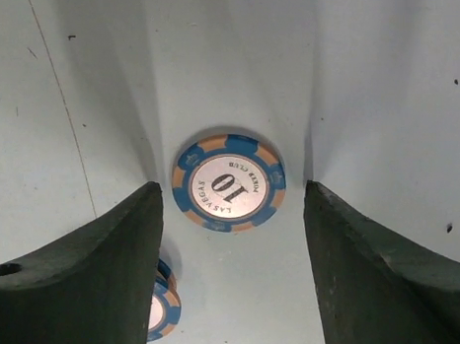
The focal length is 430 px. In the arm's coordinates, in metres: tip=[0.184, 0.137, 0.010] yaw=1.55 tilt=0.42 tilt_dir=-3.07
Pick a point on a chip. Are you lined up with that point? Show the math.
Chip: pixel (229, 179)
Spot straight below the gripper: (233, 188)
Error right in the image ~ -0.002 m
Error up in the image ~ 0.004 m
Image right, in the arm's axes = (cos(yaw), sin(yaw)) = (cos(1.55), sin(1.55)) = (0.021, 1.000)
Image up, in the arm's axes = (-sin(yaw), cos(yaw)) = (-1.000, 0.021)
Move = error right * image right + error up * image up = -0.002 * (0.021, 1.000) + 0.004 * (-1.000, 0.021) = (-0.004, -0.002) m
Goal = tip + move = (0.184, 0.137) + (-0.004, -0.002) = (0.180, 0.135) m
Distance to move = sqrt((-0.004)**2 + (-0.002)**2) = 0.004 m
Lined up (within 0.02 m)? 0.004 < 0.02, so yes
